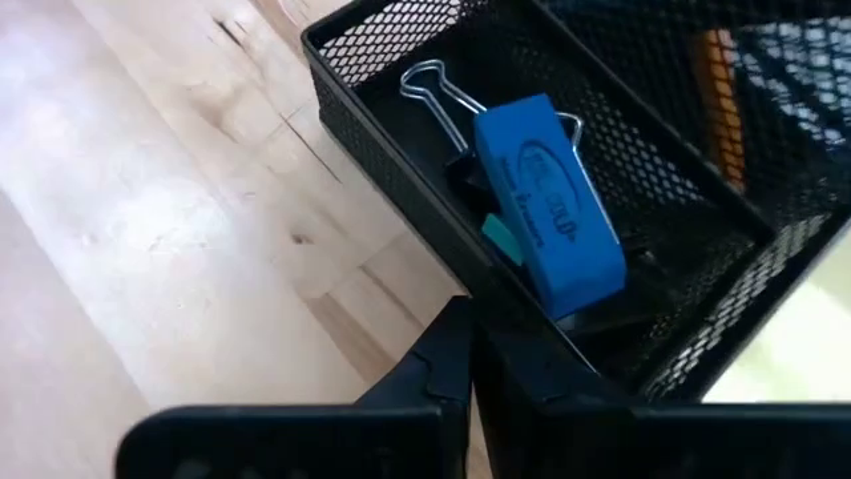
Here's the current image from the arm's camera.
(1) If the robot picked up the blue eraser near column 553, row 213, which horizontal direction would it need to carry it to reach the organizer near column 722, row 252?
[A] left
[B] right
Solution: B
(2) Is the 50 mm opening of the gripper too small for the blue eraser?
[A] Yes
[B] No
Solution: B
